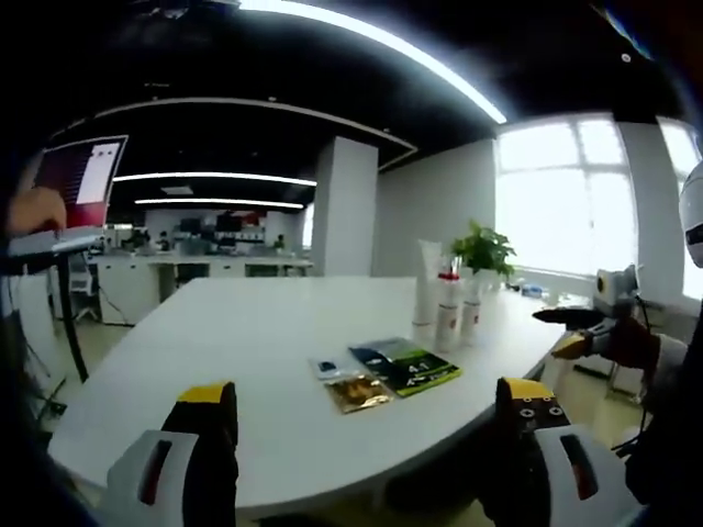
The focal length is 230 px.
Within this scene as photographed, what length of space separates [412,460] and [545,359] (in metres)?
0.377

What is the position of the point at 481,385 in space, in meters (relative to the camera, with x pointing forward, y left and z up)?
(0.258, -0.159, -0.145)

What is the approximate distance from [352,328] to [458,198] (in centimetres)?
287.1

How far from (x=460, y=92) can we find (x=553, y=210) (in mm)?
1609

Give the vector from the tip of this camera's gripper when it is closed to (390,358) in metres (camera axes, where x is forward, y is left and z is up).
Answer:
(0.213, -0.045, -0.073)

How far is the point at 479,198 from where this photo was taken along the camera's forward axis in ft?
8.149

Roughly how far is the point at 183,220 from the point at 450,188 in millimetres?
5805

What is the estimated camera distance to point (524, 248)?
6.691ft

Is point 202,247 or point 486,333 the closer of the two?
point 486,333

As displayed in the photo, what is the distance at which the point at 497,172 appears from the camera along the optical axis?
2232 mm

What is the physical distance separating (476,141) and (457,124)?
34.2 cm

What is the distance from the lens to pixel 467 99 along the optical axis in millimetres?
1898

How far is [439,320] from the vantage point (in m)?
0.377

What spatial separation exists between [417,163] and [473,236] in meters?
2.847

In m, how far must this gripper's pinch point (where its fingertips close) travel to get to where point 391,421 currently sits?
0.122

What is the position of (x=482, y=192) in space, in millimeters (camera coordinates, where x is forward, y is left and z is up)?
(2440, -1464, 1026)

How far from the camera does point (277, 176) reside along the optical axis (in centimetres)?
457.4

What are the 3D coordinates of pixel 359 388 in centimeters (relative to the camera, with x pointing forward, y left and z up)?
(25.5, 0.3, -13.1)

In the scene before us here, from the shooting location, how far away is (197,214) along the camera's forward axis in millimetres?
4567

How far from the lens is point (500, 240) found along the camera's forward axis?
1051 millimetres

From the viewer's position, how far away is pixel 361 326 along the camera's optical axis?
19.51 inches

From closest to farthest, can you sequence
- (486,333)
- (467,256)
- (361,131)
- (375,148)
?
(486,333) → (467,256) → (361,131) → (375,148)

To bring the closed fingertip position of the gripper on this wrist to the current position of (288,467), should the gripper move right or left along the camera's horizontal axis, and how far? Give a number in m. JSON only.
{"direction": "left", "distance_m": 0.054}

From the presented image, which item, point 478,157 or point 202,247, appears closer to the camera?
point 478,157

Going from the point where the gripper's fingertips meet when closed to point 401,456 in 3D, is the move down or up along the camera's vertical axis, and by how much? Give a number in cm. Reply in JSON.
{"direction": "down", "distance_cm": 9.7}

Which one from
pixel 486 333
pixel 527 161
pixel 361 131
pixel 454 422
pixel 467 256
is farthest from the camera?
pixel 361 131

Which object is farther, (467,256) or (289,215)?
(289,215)
